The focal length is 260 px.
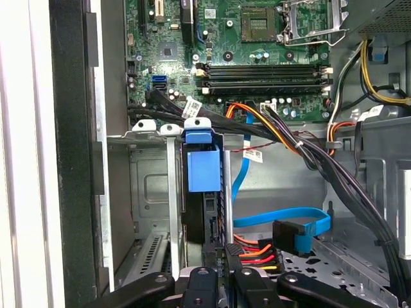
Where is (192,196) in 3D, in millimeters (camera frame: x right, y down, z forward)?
(-8, 26, 170)

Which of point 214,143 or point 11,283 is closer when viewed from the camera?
point 214,143

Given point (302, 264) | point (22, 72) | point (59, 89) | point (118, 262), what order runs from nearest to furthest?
point (59, 89), point (118, 262), point (302, 264), point (22, 72)

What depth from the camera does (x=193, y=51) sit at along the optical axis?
11.95 inches

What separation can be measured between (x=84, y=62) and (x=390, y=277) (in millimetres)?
267

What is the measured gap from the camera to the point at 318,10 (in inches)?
12.15

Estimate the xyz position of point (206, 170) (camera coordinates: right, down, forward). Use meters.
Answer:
(0.002, 0.008, 0.166)

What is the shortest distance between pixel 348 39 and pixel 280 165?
0.555ft

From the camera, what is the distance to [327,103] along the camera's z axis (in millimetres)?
308

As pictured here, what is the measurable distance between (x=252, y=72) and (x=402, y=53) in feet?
0.668

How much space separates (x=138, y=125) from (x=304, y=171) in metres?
0.244

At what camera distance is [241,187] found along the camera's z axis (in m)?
0.329

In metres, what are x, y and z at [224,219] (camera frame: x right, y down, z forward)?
(0.014, 0.043, 0.178)

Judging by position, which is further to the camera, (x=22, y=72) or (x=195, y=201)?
(x=22, y=72)

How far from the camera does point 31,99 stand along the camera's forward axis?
1.030ft

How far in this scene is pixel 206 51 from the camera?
0.998 ft

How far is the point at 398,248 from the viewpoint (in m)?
0.196

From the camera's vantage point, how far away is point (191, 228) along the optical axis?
171mm

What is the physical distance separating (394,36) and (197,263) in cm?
33.9

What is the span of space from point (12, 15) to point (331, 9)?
38.7cm

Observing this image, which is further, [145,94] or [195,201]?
[145,94]

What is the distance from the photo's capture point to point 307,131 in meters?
0.319

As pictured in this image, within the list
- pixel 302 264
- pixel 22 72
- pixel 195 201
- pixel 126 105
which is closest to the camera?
pixel 195 201
